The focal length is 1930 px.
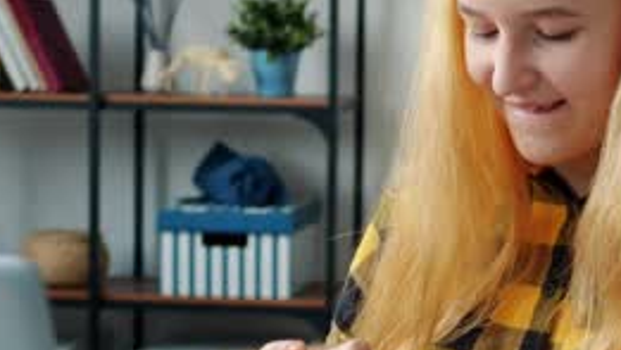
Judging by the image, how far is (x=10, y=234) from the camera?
449 centimetres

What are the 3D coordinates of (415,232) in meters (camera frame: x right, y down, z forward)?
(0.09, 0.05, 1.72)

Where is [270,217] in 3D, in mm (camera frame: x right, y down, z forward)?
(-85, 90, 4061)

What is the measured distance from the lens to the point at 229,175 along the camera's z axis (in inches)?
164

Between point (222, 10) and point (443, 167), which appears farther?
point (222, 10)

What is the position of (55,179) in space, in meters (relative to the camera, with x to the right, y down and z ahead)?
(-0.58, 0.01, 4.47)

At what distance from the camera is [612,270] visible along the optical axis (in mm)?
1580

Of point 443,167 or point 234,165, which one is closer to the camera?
point 443,167

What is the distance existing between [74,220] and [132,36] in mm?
442

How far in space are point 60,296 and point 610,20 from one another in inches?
105

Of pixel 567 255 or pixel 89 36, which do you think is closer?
pixel 567 255

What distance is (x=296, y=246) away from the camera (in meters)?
4.13

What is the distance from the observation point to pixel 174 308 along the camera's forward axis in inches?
162

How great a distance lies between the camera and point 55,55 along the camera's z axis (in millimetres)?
4173

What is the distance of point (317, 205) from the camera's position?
170 inches

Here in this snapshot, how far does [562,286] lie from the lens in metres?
1.66

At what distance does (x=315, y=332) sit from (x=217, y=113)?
548mm

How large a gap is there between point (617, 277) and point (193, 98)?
251 cm

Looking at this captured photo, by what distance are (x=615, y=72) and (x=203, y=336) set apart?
2.86 meters

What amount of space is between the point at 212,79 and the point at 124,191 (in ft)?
1.19

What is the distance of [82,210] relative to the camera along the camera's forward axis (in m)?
4.45
